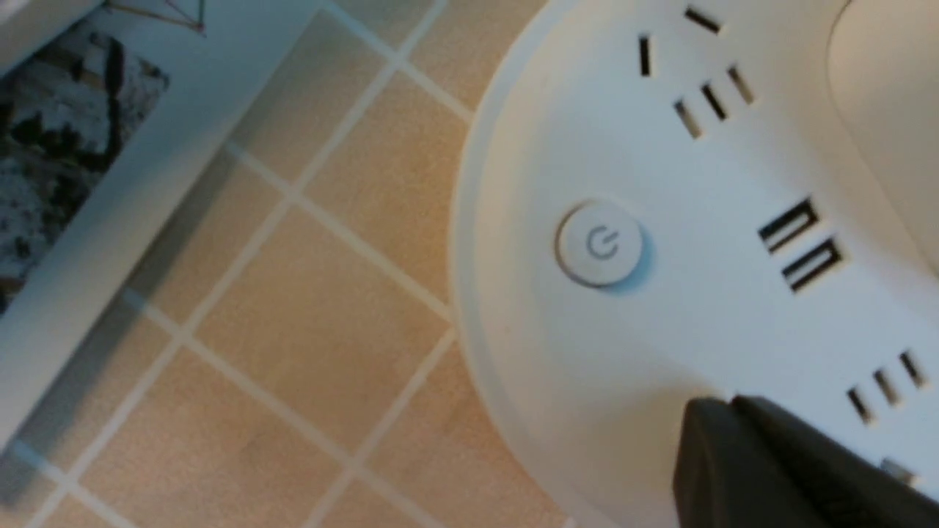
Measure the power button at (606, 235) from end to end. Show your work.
Actual size ≈ 1.5 cm
Endpoints: (571, 277), (626, 212)
Size in the image = √((626 - 571)² + (277 - 212)²) = 85 px
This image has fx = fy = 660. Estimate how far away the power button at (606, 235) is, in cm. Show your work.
Depth = focal length · actual size / size in the image = 660 · 1.5 / 85 = 11.6 cm
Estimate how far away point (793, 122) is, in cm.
12.0
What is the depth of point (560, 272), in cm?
11.6
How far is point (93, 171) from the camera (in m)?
0.14
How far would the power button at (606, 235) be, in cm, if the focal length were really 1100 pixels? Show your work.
Depth = focal length · actual size / size in the image = 1100 · 1.5 / 85 = 19.4 cm
